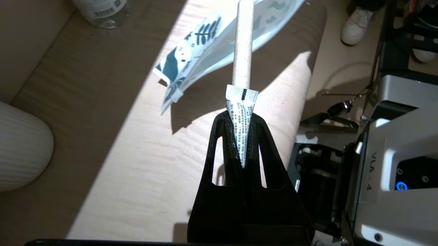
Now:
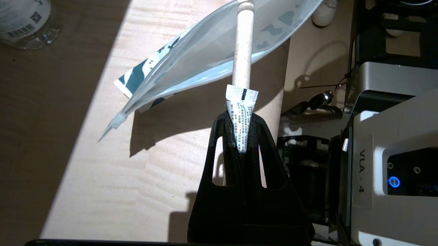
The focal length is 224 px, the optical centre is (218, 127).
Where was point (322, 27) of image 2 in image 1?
[350, 45]
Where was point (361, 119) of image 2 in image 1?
[376, 125]
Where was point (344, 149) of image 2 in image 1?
[357, 152]
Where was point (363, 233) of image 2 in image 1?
[366, 227]
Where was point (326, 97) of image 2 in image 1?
[346, 106]
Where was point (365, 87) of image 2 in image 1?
[384, 97]
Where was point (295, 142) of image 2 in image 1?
[309, 151]
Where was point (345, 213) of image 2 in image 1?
[351, 209]
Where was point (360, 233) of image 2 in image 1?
[363, 226]
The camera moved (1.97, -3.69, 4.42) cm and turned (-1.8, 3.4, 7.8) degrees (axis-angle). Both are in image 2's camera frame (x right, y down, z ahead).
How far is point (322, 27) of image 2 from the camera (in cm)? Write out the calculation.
Match in image 1: (350, 45)
Lens distortion: small
Without the rotation = (350, 45) rotated by (1.8, -3.4, -7.8) degrees = (322, 24)
Shift in y = 24 - 27 = -3 px, too small to triangulate
Depth: about 111.7 cm
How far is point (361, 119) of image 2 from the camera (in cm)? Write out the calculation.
Match in image 1: (376, 125)
Lens distortion: small
Without the rotation = (376, 125) rotated by (1.8, -3.4, -7.8) degrees = (355, 98)
Shift in y = 98 - 119 = -21 px
Pixels from centre = 98 - 127 = -29 px
Depth = (focal length * move down - pixels from centre * move ahead) / shift = (224 * (-3.69) - (-29) * 4.42) / (-21) = (-826.56 - (-128.18)) / (-21) = -698.38 / (-21) = 33.3 cm
